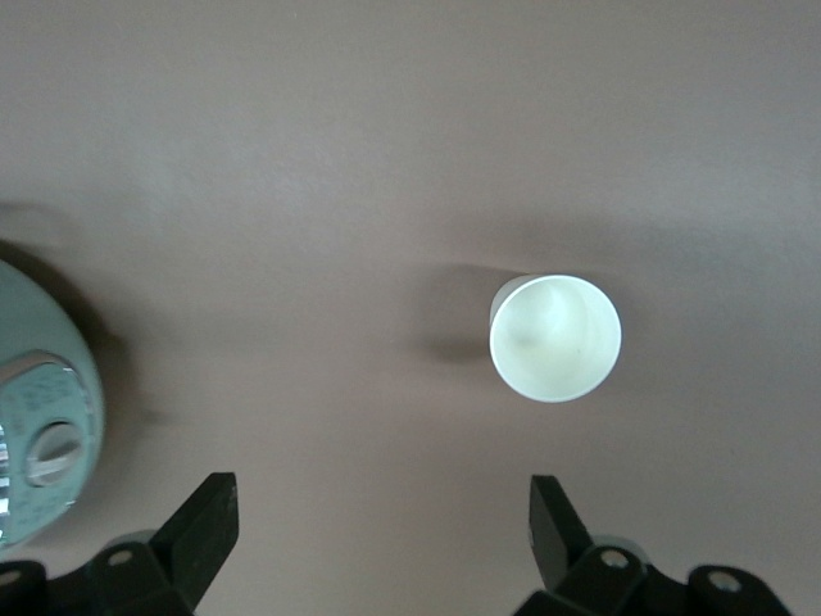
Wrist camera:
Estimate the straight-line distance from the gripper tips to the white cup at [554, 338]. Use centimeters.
24.0
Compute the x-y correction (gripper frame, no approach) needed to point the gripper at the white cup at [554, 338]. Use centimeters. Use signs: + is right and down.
11.4, -2.6
